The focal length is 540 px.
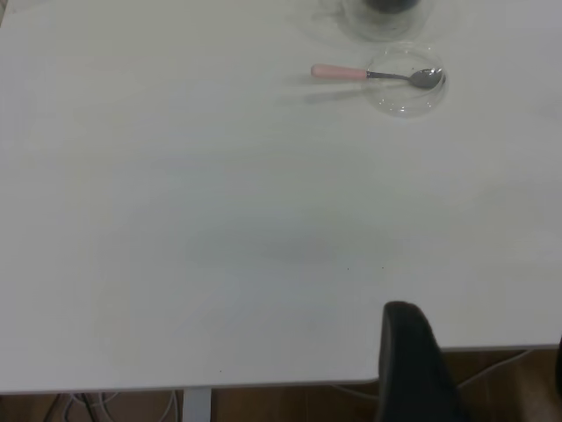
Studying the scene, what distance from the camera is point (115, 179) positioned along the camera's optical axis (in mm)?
532

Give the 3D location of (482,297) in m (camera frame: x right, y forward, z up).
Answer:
(0.171, 0.474, -0.070)

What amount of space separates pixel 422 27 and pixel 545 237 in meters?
0.272

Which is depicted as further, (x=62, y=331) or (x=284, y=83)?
(x=284, y=83)

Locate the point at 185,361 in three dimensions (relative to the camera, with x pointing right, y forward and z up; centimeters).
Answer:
(-8.5, 45.4, -12.1)

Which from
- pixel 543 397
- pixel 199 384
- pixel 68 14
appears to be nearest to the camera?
pixel 199 384

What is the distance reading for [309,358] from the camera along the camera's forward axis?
453mm

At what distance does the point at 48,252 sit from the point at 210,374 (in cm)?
19.0

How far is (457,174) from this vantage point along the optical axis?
52.9cm

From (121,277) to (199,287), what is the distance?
0.236ft

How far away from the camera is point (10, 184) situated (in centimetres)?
53.1

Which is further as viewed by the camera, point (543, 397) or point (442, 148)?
point (543, 397)

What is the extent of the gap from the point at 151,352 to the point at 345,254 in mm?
190

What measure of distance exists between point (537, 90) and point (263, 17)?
0.310 m

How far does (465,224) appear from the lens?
1.656 ft

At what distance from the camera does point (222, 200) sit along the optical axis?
521 millimetres

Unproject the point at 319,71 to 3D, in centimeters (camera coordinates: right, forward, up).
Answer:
(3.3, 55.2, 14.9)

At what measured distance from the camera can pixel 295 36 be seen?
0.610m

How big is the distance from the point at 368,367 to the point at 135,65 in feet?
1.313

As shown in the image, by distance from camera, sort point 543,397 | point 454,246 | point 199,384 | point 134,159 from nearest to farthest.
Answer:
point 199,384, point 454,246, point 134,159, point 543,397

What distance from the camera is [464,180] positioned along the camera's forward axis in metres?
0.526

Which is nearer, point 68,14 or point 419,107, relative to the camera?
point 419,107

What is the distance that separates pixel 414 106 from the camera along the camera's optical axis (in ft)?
1.849
